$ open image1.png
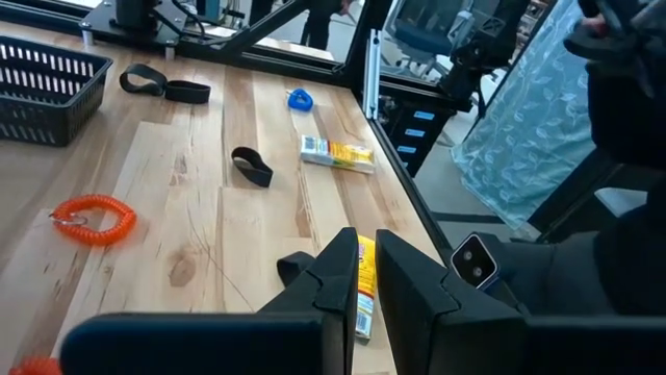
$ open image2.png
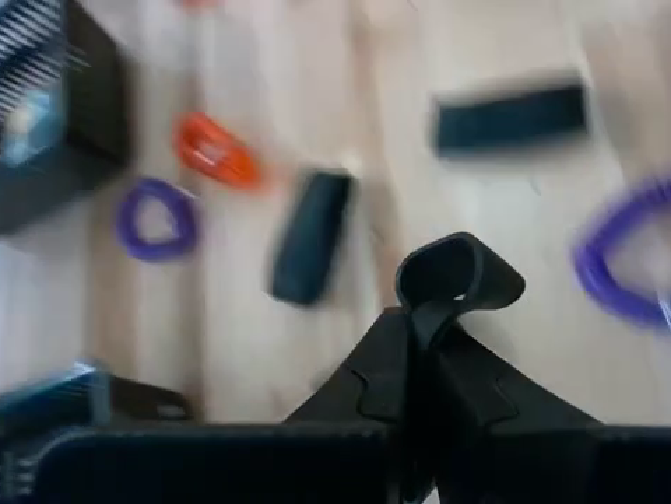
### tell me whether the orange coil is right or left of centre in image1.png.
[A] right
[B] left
B

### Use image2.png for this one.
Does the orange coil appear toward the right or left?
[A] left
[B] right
A

